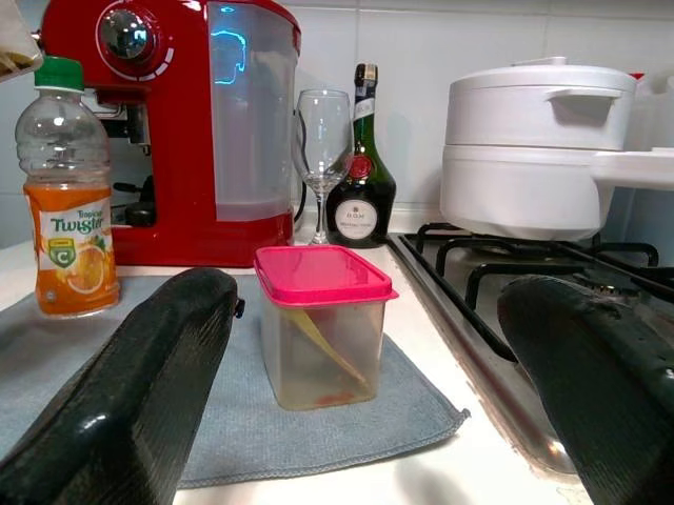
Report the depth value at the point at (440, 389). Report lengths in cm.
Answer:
Maybe 23.9 centimeters.
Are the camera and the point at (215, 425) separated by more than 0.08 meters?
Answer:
Yep
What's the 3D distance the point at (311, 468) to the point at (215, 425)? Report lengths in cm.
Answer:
About 5.3 centimeters.
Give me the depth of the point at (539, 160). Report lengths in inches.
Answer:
Maybe 16.4 inches.
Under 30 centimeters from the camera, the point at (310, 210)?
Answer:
Nope
